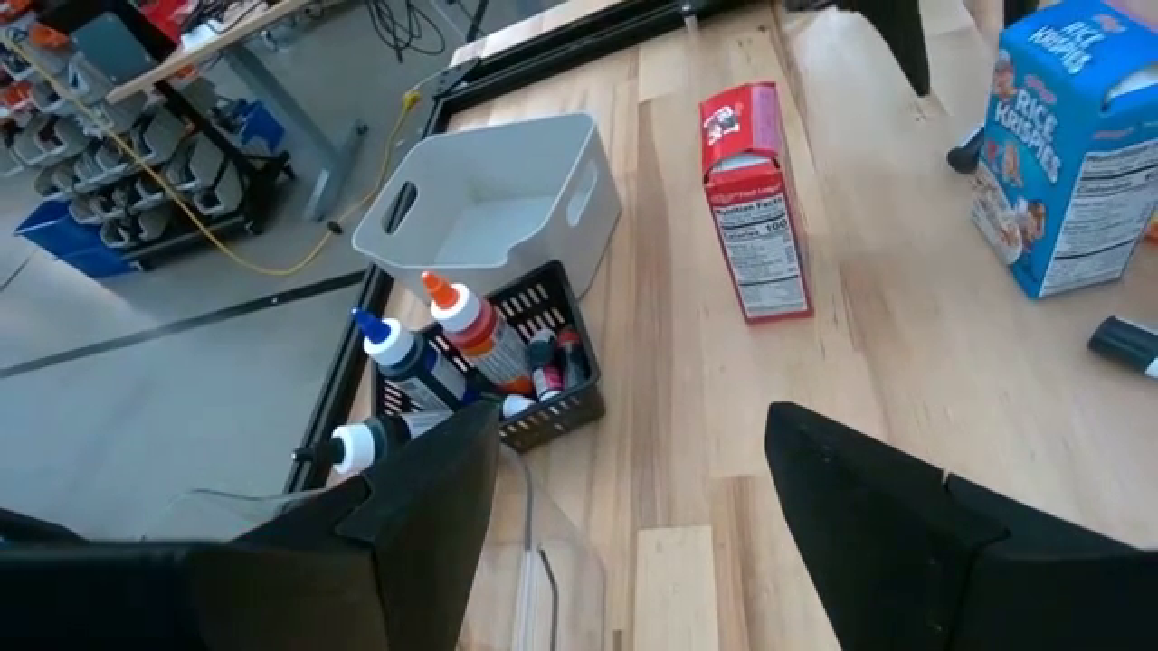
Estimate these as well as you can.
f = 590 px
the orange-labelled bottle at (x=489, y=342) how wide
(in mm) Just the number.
34
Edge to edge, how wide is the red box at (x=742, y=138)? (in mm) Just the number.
36
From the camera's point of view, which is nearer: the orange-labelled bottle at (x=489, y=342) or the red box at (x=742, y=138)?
red box
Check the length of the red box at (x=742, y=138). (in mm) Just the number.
134
